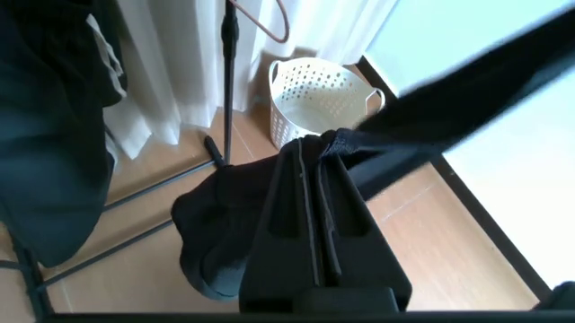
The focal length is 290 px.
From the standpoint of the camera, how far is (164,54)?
0.918m

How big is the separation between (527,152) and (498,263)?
0.578 metres

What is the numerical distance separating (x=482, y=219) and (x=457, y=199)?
134mm

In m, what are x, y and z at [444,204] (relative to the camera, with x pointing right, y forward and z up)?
(0.778, 1.439, -0.210)

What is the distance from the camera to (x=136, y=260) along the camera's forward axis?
1.060 m

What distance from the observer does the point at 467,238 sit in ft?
4.554

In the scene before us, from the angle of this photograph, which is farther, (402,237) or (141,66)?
(402,237)

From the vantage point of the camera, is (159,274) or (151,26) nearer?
(151,26)

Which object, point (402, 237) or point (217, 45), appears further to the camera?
point (402, 237)

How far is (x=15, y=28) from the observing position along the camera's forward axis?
0.907ft

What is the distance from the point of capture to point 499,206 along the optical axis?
4.230ft

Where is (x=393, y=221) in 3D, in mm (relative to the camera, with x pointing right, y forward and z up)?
(491, 1341, -272)

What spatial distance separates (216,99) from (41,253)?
0.948 meters

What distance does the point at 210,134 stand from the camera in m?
1.316

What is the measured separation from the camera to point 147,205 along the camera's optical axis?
113.9 centimetres

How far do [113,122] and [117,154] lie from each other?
0.220 metres

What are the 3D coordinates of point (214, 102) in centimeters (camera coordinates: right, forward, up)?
(-30.4, 126.8, 25.3)

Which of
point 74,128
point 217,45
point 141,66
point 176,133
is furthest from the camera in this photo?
point 176,133

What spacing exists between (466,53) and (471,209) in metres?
0.732

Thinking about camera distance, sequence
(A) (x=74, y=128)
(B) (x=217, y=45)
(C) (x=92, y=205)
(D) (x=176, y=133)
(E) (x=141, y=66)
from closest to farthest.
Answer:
(A) (x=74, y=128), (C) (x=92, y=205), (E) (x=141, y=66), (B) (x=217, y=45), (D) (x=176, y=133)

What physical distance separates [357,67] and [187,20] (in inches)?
45.15

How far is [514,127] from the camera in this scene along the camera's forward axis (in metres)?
1.112

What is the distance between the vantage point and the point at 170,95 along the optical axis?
1.075 meters
